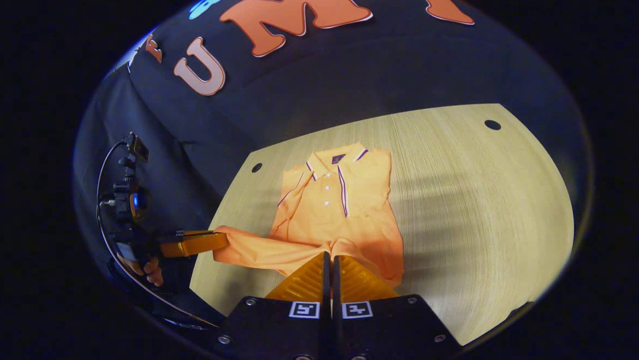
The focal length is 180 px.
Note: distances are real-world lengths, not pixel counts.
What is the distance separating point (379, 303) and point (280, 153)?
2.095 feet

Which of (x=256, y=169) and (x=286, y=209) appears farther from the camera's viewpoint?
(x=256, y=169)

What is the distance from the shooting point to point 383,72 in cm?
38.2

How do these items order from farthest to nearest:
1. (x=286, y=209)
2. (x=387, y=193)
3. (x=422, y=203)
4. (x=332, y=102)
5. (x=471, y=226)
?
1. (x=332, y=102)
2. (x=286, y=209)
3. (x=387, y=193)
4. (x=422, y=203)
5. (x=471, y=226)

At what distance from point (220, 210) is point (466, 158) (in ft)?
2.415

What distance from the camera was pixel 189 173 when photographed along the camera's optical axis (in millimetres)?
698

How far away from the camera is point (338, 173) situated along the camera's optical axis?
40.4 cm

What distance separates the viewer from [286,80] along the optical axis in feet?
1.506

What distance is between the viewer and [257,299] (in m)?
0.065

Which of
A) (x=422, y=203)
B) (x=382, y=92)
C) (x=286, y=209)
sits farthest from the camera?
(x=382, y=92)

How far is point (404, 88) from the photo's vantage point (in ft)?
1.347

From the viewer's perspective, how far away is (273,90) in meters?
0.503

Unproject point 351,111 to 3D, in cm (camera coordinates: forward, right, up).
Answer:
(54.3, 10.4, 26.4)

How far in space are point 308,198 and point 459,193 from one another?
1.023ft

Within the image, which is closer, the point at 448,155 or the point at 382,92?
the point at 448,155

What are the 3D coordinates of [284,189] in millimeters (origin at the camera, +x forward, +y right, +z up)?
(443, -91, -29)

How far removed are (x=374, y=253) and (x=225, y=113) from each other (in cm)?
75.5

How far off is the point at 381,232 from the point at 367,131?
368 mm

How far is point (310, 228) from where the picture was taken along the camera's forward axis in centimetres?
32.5

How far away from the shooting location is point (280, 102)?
21.66 inches

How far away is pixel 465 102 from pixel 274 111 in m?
0.684

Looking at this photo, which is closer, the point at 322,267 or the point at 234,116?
the point at 322,267

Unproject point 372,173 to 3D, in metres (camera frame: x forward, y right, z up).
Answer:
(0.356, 0.111, 0.014)
